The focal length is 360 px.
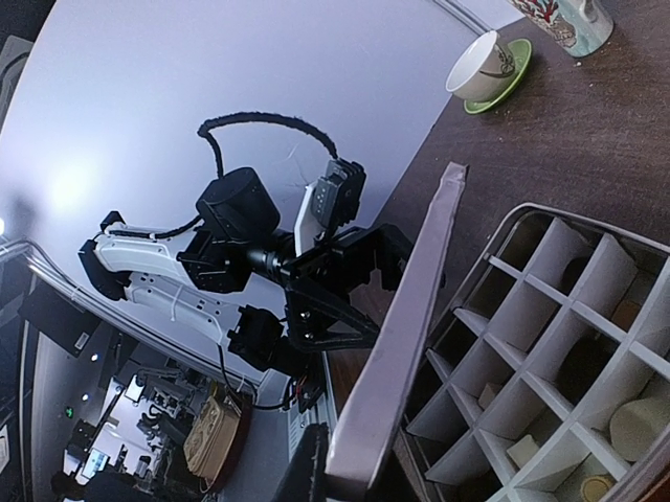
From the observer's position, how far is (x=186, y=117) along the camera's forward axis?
648mm

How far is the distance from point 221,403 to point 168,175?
1.838 ft

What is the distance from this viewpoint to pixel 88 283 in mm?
706

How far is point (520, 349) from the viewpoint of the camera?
0.217 m

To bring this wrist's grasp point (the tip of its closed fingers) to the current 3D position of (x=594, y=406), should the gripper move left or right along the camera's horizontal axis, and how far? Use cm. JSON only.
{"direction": "right", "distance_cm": 11.4}

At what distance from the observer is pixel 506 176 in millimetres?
360

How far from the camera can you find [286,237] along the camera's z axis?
35.3 cm

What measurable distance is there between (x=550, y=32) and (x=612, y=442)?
1.319 ft

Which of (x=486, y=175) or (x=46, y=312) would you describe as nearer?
(x=486, y=175)

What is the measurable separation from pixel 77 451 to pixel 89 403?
854 mm

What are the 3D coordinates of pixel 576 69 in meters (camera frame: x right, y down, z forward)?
(0.270, -0.205, 0.309)

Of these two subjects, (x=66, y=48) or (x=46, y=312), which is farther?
(x=46, y=312)

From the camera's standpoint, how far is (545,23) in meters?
0.291

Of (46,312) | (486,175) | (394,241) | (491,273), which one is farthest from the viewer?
(46,312)

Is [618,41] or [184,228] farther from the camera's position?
[184,228]

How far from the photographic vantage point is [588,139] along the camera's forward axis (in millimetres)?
258

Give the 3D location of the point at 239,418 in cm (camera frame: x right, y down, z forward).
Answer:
(-23.6, 39.7, 74.2)

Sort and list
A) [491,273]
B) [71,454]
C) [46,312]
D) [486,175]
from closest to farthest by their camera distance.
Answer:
[491,273] < [486,175] < [46,312] < [71,454]

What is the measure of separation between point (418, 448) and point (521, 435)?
0.230ft

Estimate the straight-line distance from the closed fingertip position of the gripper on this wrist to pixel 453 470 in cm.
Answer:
13.8

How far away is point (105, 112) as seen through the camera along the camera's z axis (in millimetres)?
613

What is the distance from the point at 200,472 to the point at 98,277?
0.532m

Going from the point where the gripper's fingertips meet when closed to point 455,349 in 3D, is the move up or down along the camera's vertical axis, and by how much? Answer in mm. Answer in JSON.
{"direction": "down", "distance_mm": 24}

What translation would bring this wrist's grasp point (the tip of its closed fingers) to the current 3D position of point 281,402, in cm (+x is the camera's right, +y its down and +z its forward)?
(-11.6, 24.0, 54.2)

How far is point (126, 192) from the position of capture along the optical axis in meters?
0.666

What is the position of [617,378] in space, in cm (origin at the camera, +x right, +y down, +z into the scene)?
(12.5, 5.9, 11.9)

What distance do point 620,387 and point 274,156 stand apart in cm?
68.2
